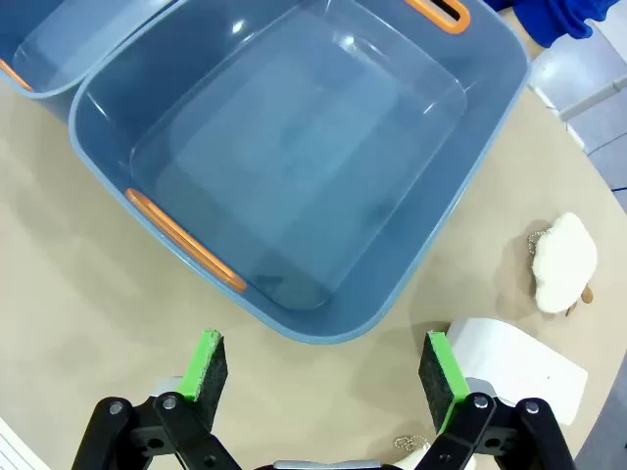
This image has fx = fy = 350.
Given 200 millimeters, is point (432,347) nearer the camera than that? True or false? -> true
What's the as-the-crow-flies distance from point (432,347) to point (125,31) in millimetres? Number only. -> 330
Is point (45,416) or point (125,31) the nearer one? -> point (45,416)
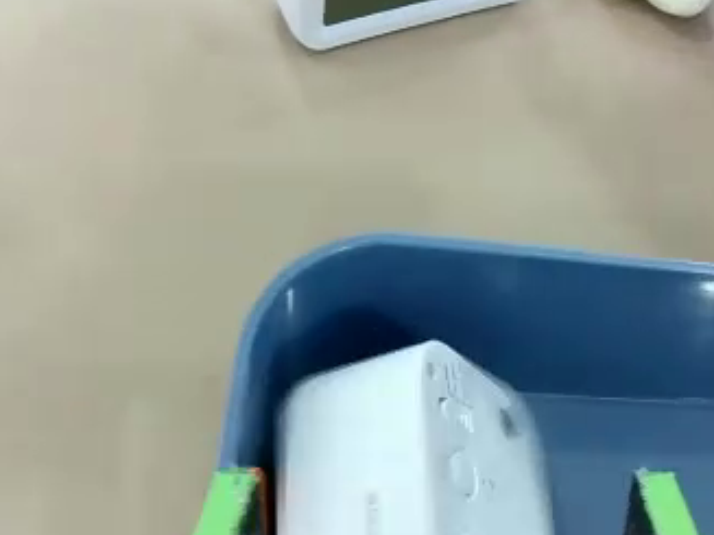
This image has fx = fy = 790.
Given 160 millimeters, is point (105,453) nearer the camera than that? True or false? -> false
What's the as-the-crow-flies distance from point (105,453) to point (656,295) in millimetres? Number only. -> 195
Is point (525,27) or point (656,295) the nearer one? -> point (656,295)
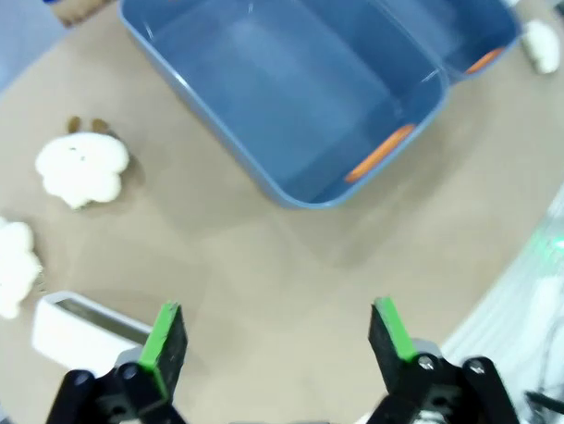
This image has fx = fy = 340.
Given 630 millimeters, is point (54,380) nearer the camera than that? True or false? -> true
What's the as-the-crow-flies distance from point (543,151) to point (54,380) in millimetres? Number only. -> 728
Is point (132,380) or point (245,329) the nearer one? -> point (132,380)
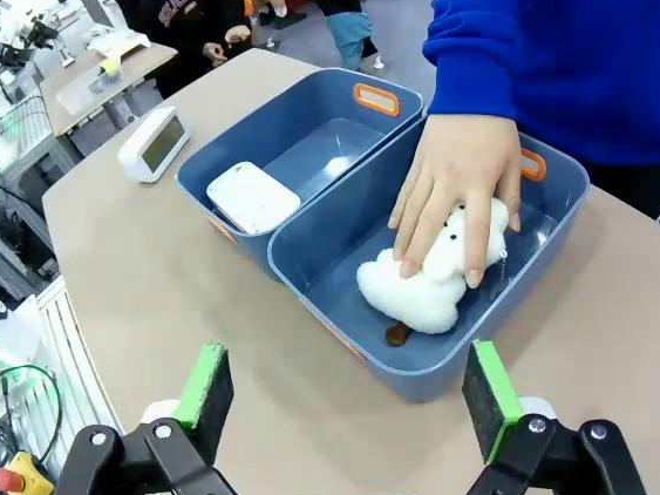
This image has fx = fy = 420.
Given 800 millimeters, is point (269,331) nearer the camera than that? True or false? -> true
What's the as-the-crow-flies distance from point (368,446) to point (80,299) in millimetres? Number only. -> 416
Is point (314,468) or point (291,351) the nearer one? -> point (314,468)
